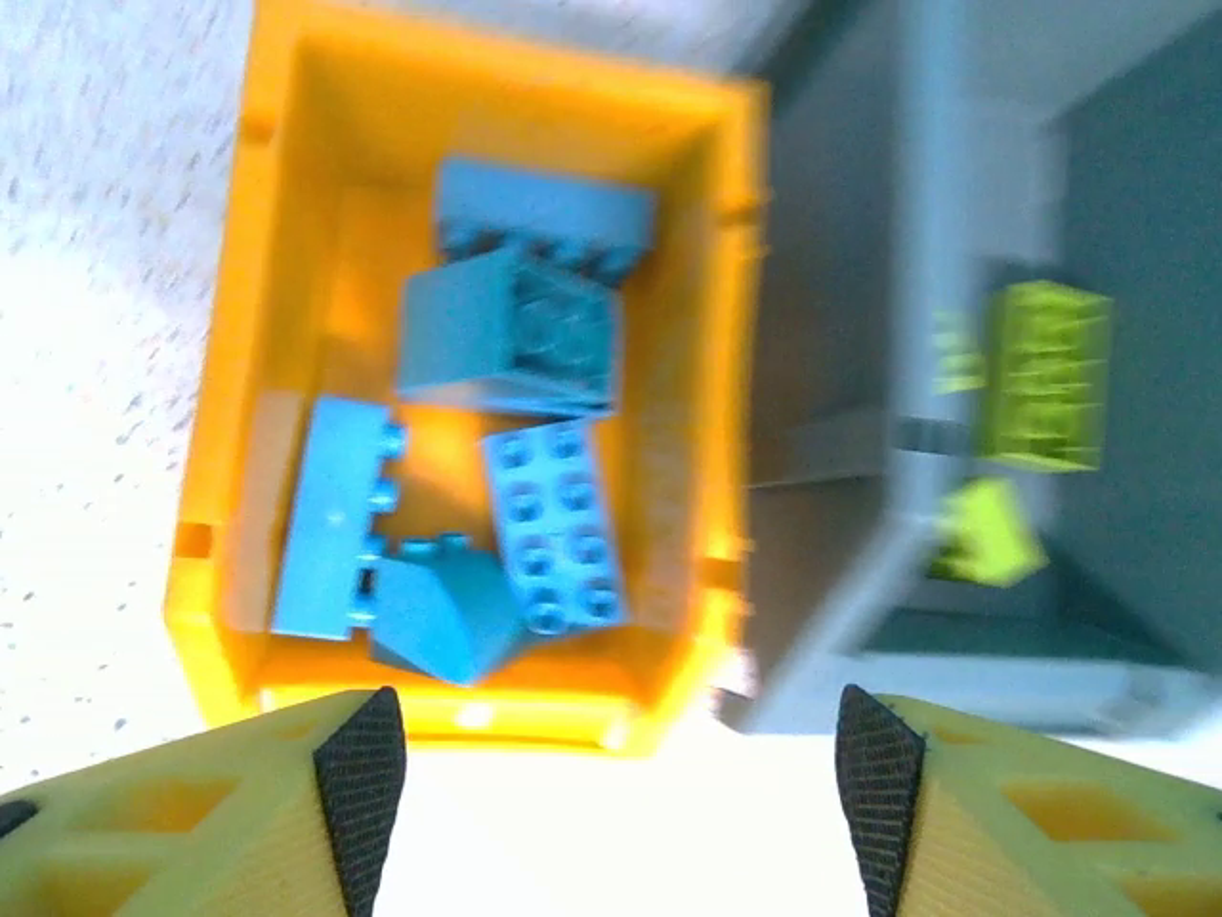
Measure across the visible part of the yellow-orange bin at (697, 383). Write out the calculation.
True size ≈ 17.7 cm
Opposite edges: (434, 741), (540, 46)
Size in pixels = √((540 − 434)² + (741 − 46)²) = 703 px
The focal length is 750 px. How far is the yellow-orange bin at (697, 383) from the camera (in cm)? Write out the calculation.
Distance = focal length × true size / size in pixels = 750 × 17.7 / 703 = 18.9 cm
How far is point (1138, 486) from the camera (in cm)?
24.8
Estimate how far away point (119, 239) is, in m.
0.222
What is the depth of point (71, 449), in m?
0.214
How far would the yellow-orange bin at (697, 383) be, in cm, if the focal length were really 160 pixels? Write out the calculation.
Distance = focal length × true size / size in pixels = 160 × 17.7 / 703 = 4.0 cm
